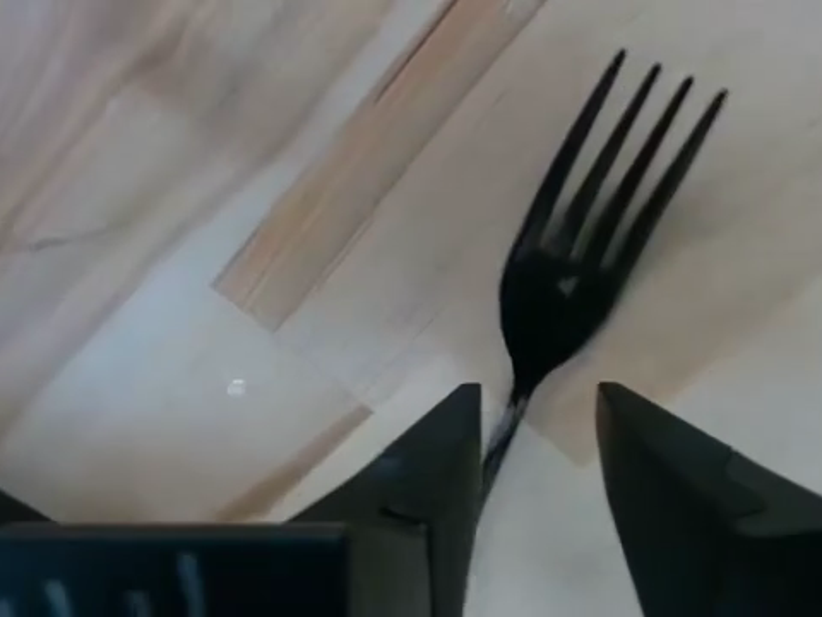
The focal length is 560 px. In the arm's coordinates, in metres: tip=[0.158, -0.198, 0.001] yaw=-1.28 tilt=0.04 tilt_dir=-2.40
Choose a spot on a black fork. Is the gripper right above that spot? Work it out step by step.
Black fork: at (589, 223)
Where the gripper would land: (538, 376)
Error right in the image ≈ 0.009 m
Error up in the image ≈ 0.034 m
Image right, in the arm's axes = (cos(yaw), sin(yaw)) = (cos(-1.28), sin(-1.28)) = (0.287, -0.958)
Image up, in the arm's axes = (-sin(yaw), cos(yaw)) = (0.958, 0.287)
Move = error right · image right + error up · image up = 0.009 · (0.287, -0.958) + 0.034 · (0.958, 0.287) = (0.035, 0.001) m
Goal = tip + move = (0.158, -0.198) + (0.035, 0.001) = (0.193, -0.197) m
Distance to move = √(0.035² + 0.001²) = 0.035 m
Lined up (within 0.02 m)? 0.035 ≥ 0.02, so no
